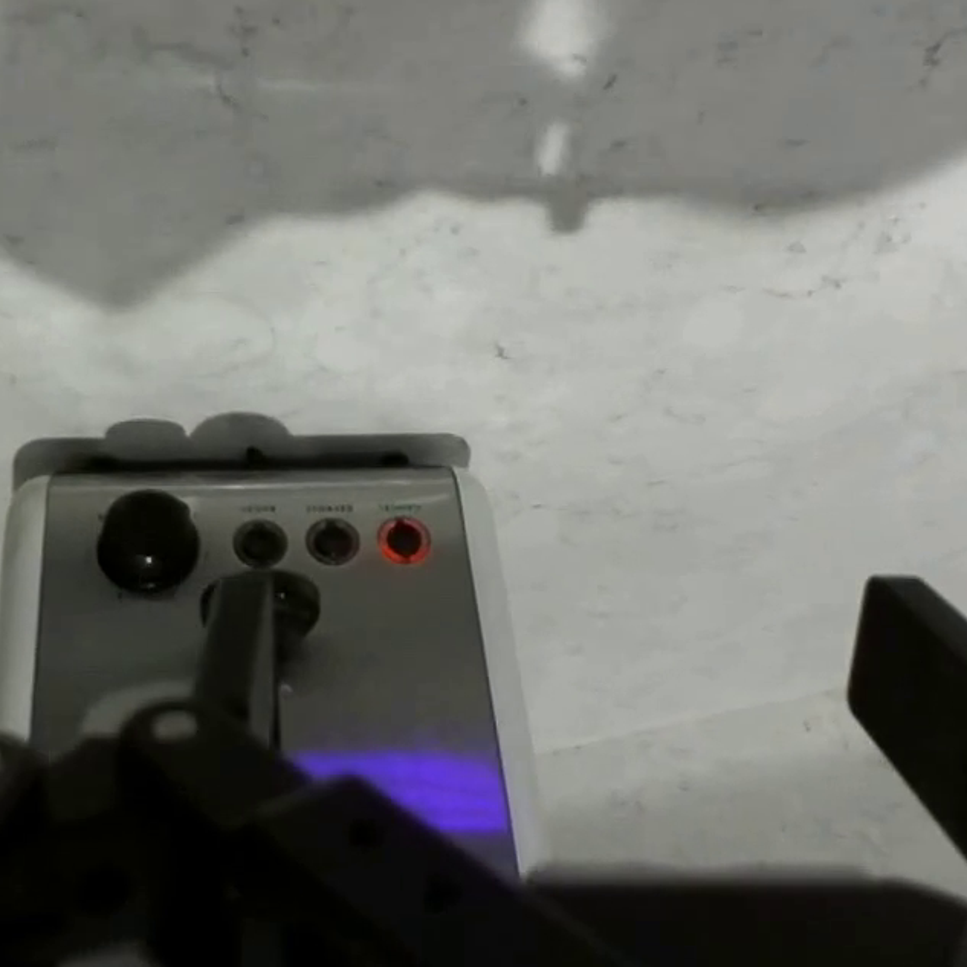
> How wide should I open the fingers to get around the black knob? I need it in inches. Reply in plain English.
The estimated width of the black knob is 1 inch.
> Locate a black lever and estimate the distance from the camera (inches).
(297, 604), 13 inches
